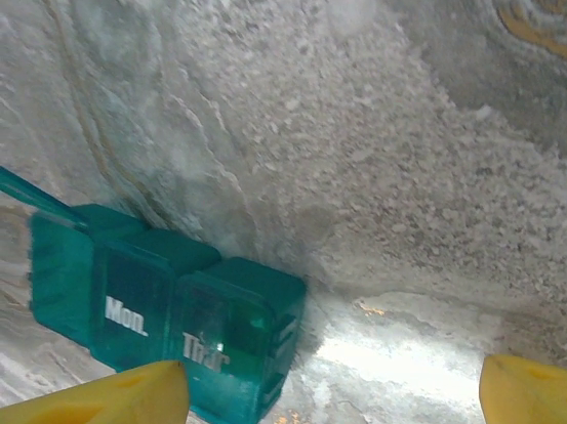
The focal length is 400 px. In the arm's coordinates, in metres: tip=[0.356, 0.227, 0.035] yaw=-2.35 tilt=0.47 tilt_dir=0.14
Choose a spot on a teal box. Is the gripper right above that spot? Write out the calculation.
Teal box: at (167, 307)
Going straight down, the gripper lands at: (360, 341)
Gap right in the image ≈ -0.044 m
Gap up in the image ≈ 0.014 m
Image right, in the arm's axes = (cos(yaw), sin(yaw)) = (cos(-2.35), sin(-2.35)) = (-0.703, -0.711)
Image up, in the arm's axes = (-sin(yaw), cos(yaw)) = (0.711, -0.703)
Move = gap right * image right + gap up * image up = -0.044 * (-0.703, -0.711) + 0.014 * (0.711, -0.703) = (0.041, 0.021) m
New position = tip + move = (0.356, 0.227) + (0.041, 0.021) = (0.397, 0.248) m
Length of the move = sqrt(0.041^2 + 0.021^2) = 0.046 m
Lined up (within 0.02 m)? 0.046 >= 0.02, so no
